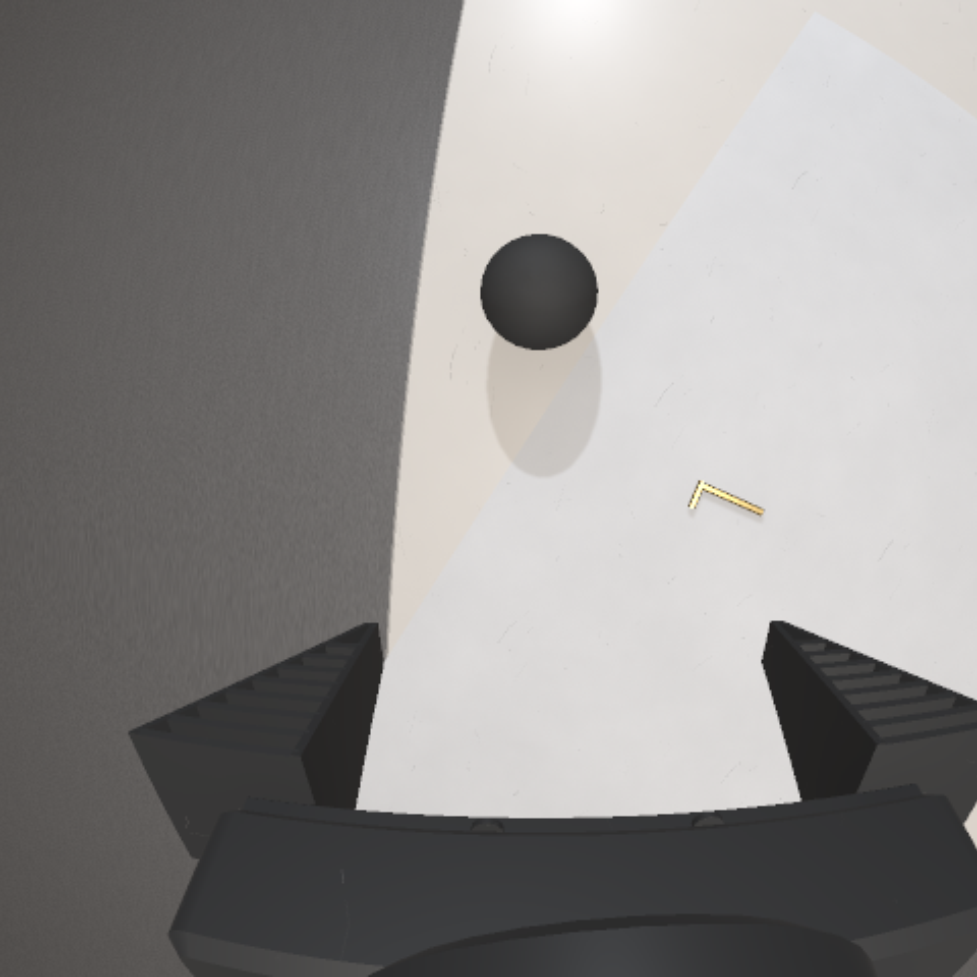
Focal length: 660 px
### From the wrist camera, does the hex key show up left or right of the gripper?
Right.

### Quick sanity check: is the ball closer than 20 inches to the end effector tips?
Yes.

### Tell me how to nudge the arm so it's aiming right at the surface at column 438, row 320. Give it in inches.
2.5 inches left and 1.7 inches up.

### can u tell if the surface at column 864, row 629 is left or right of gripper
Right.

